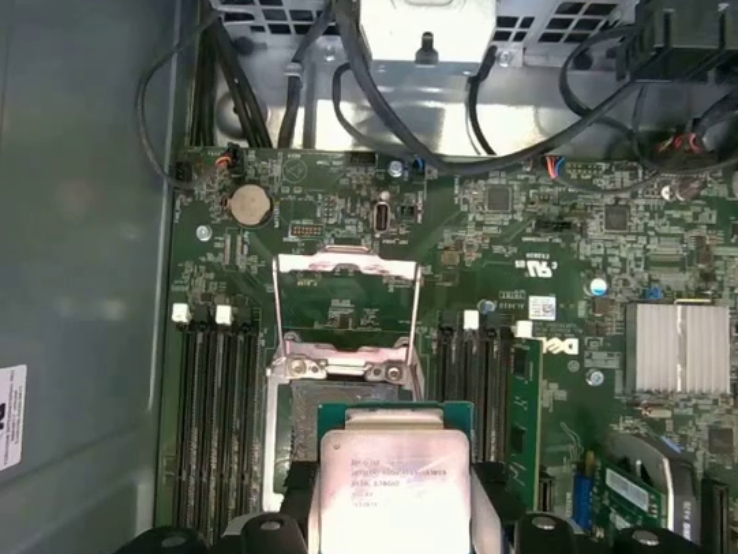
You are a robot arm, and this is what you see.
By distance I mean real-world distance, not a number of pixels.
distance point (508, 180) to point (178, 101)	6.7 inches
point (47, 152) distance from viewpoint	6.5 inches
lens-to-point (445, 268) distance	10.5 inches
point (375, 70) camera range	7.8 inches
point (445, 268) distance from point (375, 70)	4.1 inches
camera-to-point (183, 120) distance	11.1 inches
nearer the camera, point (94, 127) or point (178, 101)	point (94, 127)
point (508, 180) depth value	10.6 inches
